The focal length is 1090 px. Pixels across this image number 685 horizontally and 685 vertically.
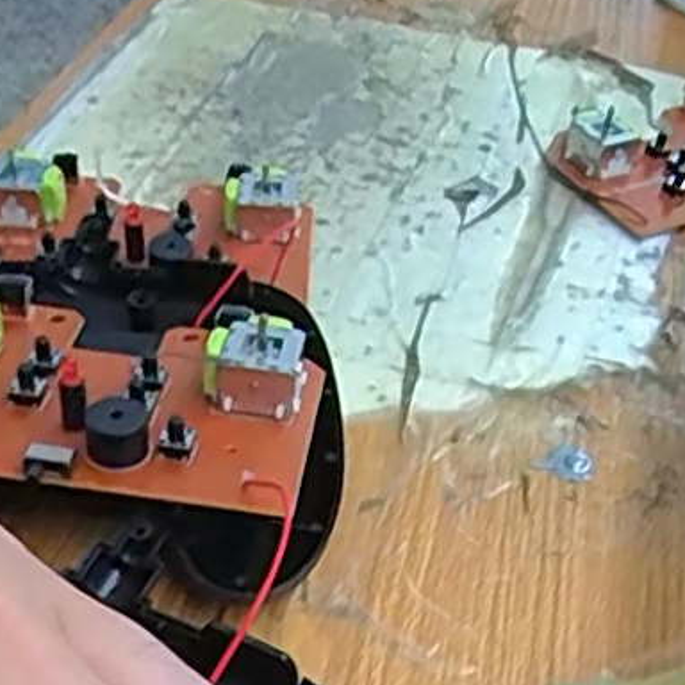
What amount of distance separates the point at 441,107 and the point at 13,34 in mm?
1973

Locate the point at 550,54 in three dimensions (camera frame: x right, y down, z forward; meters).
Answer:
(0.077, -0.105, 0.412)

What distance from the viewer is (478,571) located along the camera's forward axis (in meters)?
0.223

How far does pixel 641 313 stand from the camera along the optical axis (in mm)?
292

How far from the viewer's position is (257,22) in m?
0.424

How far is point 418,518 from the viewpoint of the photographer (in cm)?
23.4

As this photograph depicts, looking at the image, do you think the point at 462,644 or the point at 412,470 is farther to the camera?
the point at 412,470

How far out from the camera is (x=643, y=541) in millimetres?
231

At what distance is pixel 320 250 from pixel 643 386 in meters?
0.097

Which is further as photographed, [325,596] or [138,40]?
[138,40]

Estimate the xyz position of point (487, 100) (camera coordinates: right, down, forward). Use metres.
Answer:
(0.050, -0.082, 0.381)

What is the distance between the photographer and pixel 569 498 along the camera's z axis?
241 mm

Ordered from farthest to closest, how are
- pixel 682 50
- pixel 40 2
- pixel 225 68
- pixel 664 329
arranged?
pixel 40 2
pixel 682 50
pixel 225 68
pixel 664 329

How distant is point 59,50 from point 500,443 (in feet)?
6.660

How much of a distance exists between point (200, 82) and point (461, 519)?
20.8 centimetres

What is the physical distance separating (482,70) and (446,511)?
8.43 inches

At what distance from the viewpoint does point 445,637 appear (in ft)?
0.690

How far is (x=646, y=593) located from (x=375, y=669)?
0.060 m

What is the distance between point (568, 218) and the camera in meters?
0.325

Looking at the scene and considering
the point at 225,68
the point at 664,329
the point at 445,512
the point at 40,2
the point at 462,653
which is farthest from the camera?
the point at 40,2

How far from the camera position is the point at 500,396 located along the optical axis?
10.37 inches

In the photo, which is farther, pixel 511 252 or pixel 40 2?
pixel 40 2

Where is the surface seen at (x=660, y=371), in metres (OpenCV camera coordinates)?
(0.082, 0.008, 0.277)
